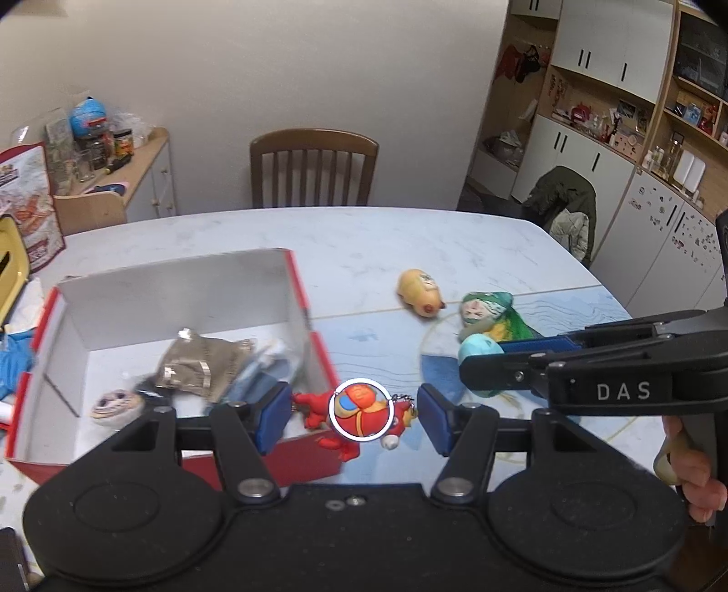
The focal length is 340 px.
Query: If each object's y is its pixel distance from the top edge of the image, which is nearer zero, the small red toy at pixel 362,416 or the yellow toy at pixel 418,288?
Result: The yellow toy.
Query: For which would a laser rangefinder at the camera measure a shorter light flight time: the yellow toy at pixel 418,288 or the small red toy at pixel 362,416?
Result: The small red toy.
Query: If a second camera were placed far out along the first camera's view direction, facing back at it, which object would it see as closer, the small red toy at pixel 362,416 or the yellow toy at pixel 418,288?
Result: The yellow toy.
